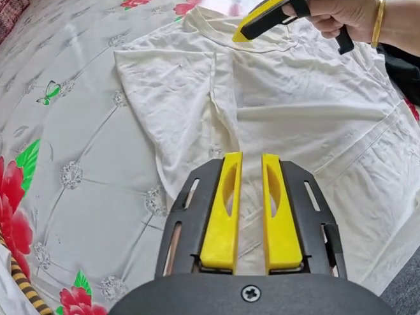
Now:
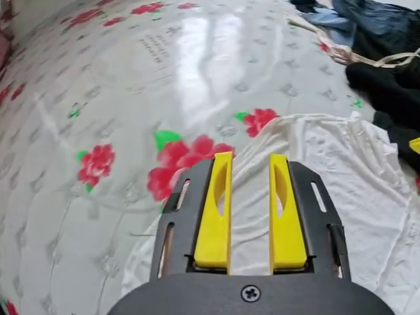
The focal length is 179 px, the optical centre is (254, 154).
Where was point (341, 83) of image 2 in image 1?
hidden
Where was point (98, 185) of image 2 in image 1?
[132, 9]
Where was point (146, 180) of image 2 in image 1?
[171, 8]
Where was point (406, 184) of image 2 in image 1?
[390, 91]
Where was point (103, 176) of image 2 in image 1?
[138, 5]
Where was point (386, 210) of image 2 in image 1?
[367, 89]
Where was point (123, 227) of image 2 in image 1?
[141, 24]
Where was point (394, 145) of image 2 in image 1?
[379, 55]
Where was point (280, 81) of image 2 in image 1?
out of view
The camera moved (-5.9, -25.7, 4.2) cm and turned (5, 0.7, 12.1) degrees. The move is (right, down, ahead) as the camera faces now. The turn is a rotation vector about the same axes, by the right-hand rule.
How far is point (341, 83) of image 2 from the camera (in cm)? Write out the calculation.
In image 1: hidden, so can't triangulate
Estimated depth ≈ 43.8 cm
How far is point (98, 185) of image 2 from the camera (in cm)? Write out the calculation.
In image 1: (132, 9)
Lens distortion: too large to triangulate
Estimated depth ≈ 20.9 cm
